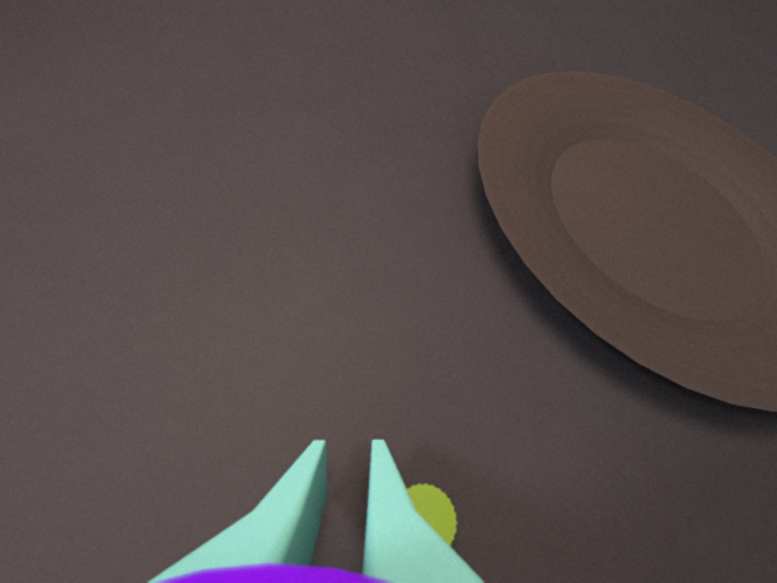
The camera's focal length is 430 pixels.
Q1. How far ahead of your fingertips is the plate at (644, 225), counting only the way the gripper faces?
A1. ~4.0 inches

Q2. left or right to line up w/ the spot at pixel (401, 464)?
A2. right

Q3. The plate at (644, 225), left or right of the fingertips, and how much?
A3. right 5.7 inches

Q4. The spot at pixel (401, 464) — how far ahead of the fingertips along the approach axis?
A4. ~0.6 inches

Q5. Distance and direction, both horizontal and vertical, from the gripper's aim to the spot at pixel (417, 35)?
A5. right 1.3 inches and up 8.2 inches

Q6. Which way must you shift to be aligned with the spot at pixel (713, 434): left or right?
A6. right

